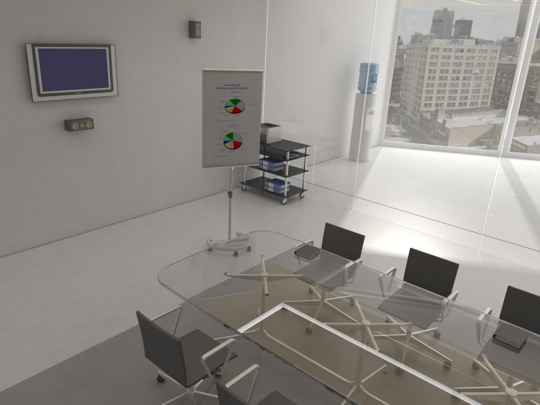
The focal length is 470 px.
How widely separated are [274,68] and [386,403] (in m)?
5.92

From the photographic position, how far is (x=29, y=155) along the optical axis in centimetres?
510

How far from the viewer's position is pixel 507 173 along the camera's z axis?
5.50m

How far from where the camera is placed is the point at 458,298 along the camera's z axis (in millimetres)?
4818

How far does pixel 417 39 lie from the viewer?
19.1ft

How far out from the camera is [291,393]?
3.44 m

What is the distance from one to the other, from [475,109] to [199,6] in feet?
12.4

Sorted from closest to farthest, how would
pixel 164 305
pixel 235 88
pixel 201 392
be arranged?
pixel 201 392
pixel 164 305
pixel 235 88

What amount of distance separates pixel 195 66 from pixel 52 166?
2374 millimetres

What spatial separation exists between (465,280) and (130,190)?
14.0ft

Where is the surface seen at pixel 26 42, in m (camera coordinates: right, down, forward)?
(-2.49, -1.63, 4.78)

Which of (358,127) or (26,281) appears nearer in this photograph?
(26,281)

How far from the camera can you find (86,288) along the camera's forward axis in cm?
466

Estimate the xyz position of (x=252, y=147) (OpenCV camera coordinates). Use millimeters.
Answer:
(-194, -618, 5293)

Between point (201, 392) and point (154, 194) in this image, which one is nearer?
point (201, 392)

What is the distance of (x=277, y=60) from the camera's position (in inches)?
289

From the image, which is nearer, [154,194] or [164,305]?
[164,305]

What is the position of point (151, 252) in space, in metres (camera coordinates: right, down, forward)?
(-1.38, 0.59, 5.44)

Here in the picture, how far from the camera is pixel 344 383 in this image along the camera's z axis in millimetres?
2539

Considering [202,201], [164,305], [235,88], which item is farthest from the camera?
[202,201]

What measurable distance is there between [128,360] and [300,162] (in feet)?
14.9

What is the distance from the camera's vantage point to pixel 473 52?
5433mm

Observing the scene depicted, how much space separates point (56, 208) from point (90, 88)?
1.46m
